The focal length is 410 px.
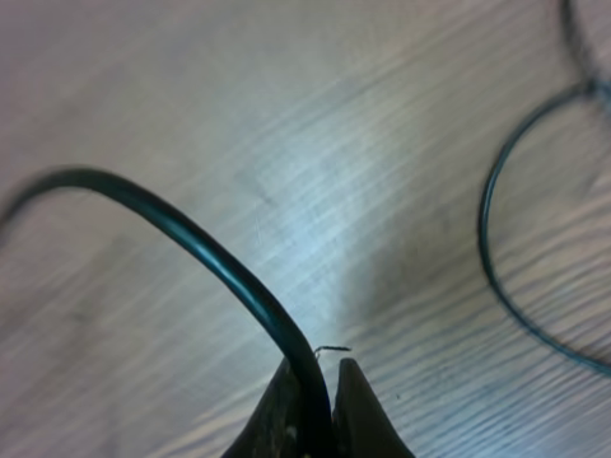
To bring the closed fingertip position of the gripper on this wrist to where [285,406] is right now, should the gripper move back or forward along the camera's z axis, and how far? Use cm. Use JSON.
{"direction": "back", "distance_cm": 2.6}

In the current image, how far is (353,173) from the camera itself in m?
0.24

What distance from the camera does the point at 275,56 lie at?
0.24 m

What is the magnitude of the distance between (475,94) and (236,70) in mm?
140

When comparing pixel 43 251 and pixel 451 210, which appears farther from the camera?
pixel 43 251

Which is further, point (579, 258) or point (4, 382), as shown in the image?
point (4, 382)

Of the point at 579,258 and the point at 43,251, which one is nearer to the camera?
the point at 579,258

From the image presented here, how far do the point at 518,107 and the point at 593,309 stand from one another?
12.2 cm

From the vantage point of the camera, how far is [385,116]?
235 millimetres

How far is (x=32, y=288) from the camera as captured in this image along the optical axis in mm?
270

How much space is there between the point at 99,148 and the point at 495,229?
0.792ft

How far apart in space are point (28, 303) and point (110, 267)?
60 mm

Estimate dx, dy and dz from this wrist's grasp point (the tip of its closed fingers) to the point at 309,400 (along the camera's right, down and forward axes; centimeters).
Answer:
(-0.5, -0.5, -2.3)

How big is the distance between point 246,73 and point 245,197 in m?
0.07

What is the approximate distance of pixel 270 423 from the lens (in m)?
0.06

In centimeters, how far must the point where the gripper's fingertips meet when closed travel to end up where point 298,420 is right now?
3.0

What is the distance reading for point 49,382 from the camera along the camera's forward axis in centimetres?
27.0

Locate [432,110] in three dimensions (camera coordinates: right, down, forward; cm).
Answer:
(7.3, -6.8, 23.1)

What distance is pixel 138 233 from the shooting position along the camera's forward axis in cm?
25.9

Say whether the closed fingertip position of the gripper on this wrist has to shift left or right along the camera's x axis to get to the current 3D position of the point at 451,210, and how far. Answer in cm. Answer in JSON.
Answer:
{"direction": "right", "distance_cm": 7.7}

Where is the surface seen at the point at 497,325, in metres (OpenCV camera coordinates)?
(0.110, 0.055, 0.228)

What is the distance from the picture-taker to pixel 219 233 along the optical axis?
251 millimetres

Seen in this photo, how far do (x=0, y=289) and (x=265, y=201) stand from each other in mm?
180

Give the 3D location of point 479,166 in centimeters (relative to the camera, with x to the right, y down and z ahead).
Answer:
(9.9, -3.6, 22.8)

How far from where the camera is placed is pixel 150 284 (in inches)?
10.18
